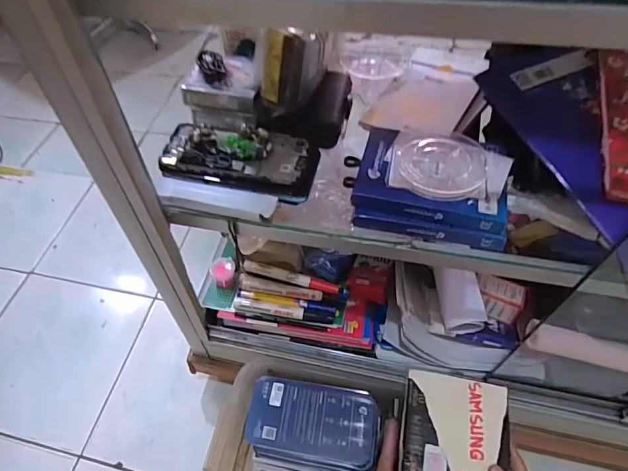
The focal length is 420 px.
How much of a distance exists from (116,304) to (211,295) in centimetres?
31.3

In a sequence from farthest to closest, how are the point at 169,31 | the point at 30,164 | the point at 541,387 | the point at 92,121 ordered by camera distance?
the point at 169,31
the point at 30,164
the point at 541,387
the point at 92,121

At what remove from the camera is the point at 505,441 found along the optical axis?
0.40 m

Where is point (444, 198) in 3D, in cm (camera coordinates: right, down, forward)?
(11.7, -3.3, 39.1)

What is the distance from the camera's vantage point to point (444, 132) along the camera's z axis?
460 mm

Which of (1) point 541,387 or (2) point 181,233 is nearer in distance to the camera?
(1) point 541,387

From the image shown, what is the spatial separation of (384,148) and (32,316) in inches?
30.85

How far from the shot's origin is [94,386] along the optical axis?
0.72m

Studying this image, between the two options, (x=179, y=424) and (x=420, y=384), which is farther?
(x=179, y=424)

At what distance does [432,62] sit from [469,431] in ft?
1.40

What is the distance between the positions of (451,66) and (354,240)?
11.11 inches

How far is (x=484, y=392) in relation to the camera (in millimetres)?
424

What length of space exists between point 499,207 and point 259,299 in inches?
13.63

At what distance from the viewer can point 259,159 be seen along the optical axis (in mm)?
440

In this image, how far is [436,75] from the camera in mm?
529

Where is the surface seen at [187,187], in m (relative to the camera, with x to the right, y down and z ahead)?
(-0.132, -0.050, 0.428)

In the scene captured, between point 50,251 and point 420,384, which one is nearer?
point 420,384

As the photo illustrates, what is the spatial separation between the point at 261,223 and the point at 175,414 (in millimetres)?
469

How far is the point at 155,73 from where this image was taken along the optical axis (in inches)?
60.48

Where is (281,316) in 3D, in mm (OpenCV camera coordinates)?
(-47, 115, 592)

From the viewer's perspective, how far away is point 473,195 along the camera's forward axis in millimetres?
391

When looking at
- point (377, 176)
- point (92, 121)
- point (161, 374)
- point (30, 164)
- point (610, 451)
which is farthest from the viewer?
point (30, 164)

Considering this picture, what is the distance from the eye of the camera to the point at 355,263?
2.123 feet
